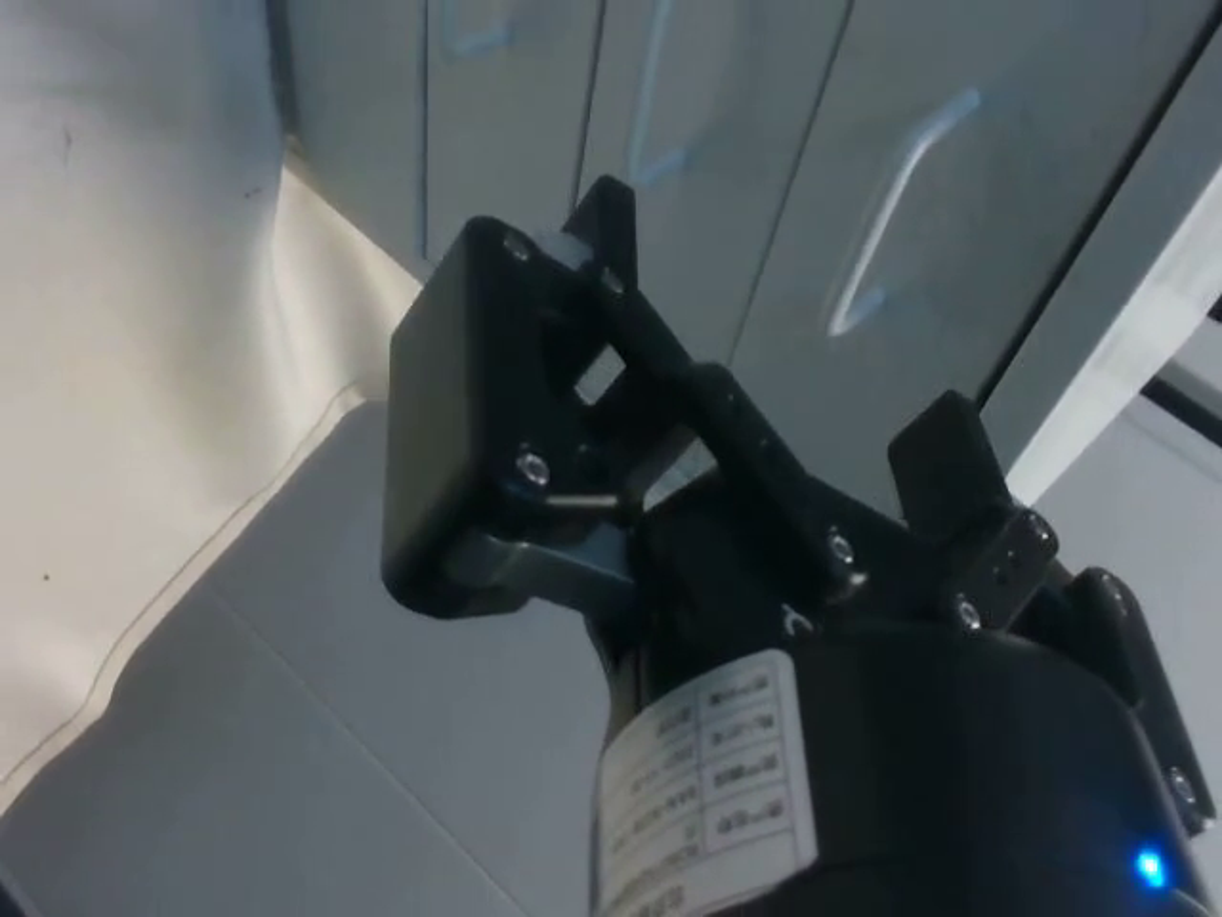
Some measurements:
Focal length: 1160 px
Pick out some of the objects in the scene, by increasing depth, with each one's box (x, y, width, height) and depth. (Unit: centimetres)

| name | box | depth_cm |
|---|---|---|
| gray metal cabinet | [733, 0, 479, 508] | 28.5 |
| gray metal cabinet | [582, 0, 264, 359] | 33.3 |
| gray metal cabinet | [426, 0, 174, 262] | 38.8 |
| gray metal cabinet | [273, 0, 153, 269] | 44.9 |
| white cloth | [0, 0, 418, 812] | 53.8 |

